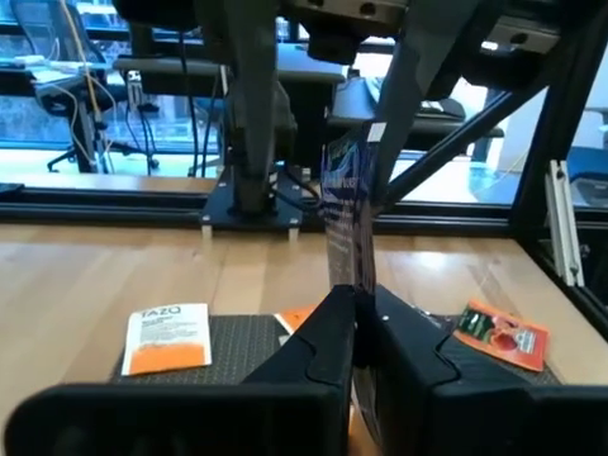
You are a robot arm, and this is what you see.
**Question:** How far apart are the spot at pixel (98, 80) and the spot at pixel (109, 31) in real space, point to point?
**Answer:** 1049 mm

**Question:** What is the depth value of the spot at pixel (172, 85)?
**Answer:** 851 mm

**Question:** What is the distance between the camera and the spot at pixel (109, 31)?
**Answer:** 2670 mm

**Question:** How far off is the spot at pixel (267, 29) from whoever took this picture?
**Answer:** 136 mm

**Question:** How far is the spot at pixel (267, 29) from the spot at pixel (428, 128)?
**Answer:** 758 mm

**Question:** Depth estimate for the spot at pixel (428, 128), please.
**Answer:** 831 mm

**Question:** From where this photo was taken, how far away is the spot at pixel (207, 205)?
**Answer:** 545 mm

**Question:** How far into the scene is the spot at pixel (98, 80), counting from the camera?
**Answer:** 1870 mm

